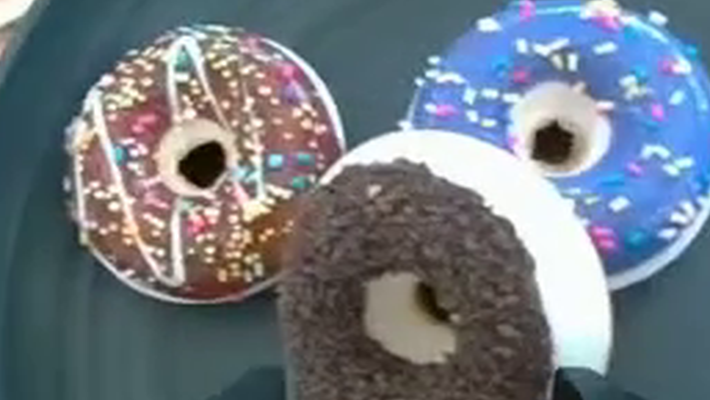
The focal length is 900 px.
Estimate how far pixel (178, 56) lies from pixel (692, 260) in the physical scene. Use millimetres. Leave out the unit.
92

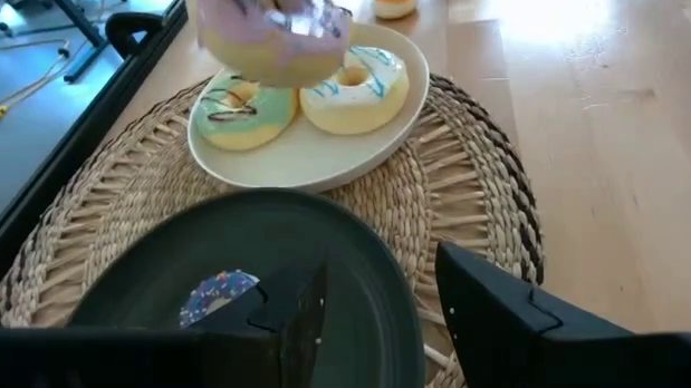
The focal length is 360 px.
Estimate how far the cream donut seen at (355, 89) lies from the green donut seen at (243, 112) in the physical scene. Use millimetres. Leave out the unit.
85

